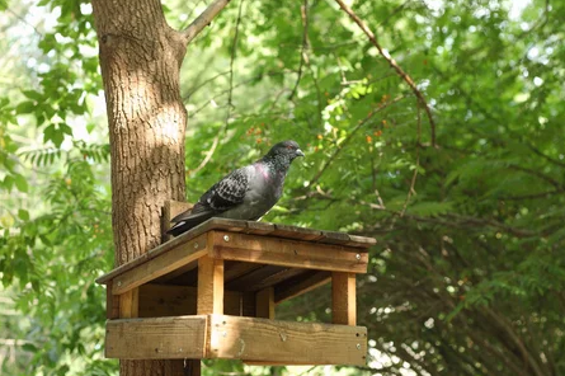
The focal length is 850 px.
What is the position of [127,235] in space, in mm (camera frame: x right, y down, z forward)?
(-558, 172, 3036)

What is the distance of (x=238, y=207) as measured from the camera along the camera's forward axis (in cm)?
268

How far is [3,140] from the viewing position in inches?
204

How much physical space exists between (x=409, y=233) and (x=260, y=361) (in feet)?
11.2

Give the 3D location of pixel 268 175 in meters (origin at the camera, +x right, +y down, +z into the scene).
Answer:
(-0.04, -0.04, 2.71)

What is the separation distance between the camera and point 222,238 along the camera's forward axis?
7.93 feet

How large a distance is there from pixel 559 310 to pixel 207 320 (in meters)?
4.56

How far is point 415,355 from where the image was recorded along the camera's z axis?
684cm

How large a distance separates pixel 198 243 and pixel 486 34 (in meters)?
4.74

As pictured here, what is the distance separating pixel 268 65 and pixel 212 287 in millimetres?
5400

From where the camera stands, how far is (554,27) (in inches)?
258

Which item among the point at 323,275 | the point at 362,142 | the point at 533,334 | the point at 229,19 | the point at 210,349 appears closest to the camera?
the point at 210,349

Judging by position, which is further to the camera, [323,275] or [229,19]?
[229,19]

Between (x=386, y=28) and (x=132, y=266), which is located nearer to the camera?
(x=132, y=266)

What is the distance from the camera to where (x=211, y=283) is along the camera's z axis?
2461 millimetres

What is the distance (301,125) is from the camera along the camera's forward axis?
5010 millimetres

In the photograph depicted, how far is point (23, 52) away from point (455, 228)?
42.8ft

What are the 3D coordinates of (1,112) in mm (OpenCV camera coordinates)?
(-1765, -475, 5288)

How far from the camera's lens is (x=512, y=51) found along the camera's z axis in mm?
7848

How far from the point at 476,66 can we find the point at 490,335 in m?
1.98

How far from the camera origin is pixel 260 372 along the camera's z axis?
24.3ft

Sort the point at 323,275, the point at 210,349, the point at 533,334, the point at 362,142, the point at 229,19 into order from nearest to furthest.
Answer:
1. the point at 210,349
2. the point at 323,275
3. the point at 362,142
4. the point at 533,334
5. the point at 229,19

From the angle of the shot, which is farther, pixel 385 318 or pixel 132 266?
pixel 385 318
